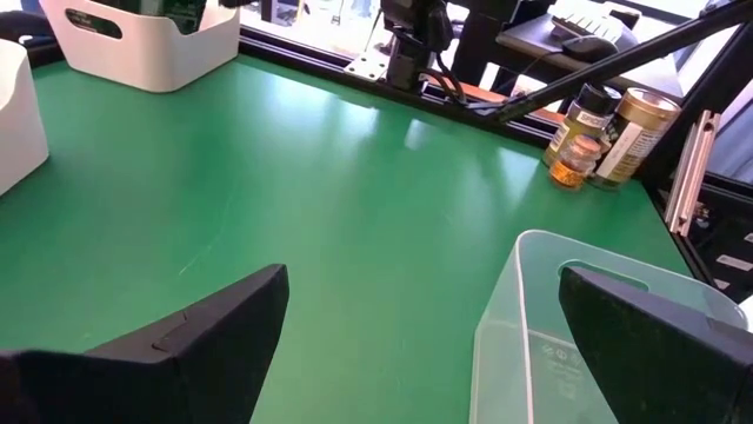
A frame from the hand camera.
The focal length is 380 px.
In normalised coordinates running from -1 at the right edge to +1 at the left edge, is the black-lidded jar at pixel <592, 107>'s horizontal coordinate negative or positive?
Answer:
negative
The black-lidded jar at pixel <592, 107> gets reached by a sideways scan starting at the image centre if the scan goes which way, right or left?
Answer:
right
